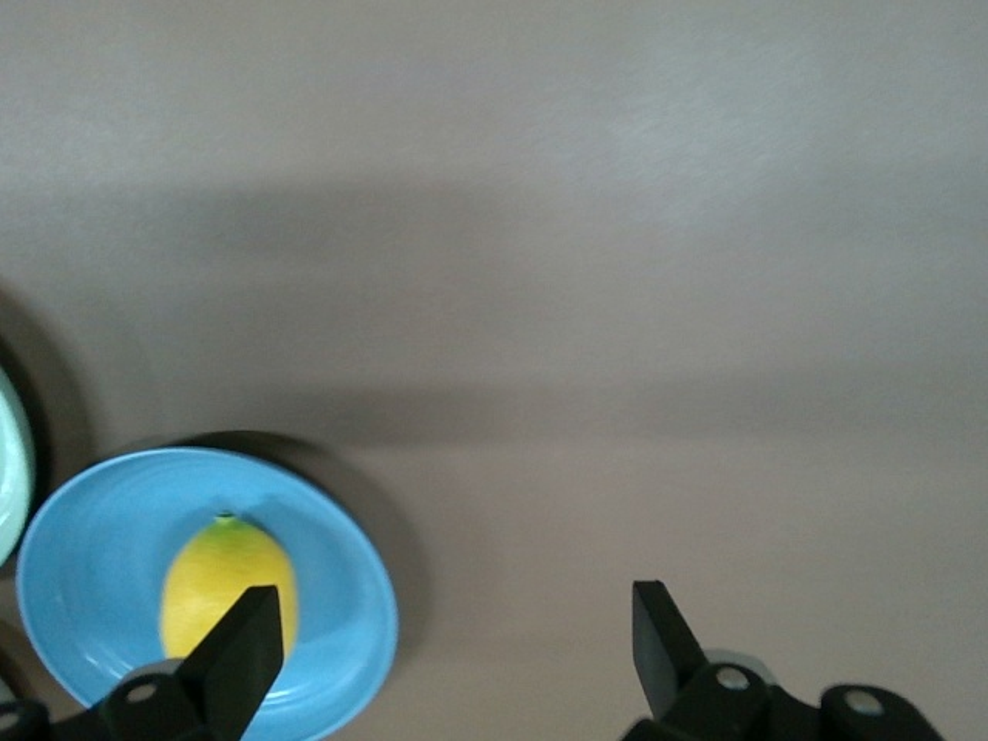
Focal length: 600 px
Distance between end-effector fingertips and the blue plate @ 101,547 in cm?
About 26.0 cm
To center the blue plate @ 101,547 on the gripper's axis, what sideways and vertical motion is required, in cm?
20.3 cm to the left and 5.3 cm down
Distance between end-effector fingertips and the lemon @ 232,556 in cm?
About 17.2 cm
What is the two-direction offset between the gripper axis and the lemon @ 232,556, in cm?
11.6 cm to the left and 4.3 cm down
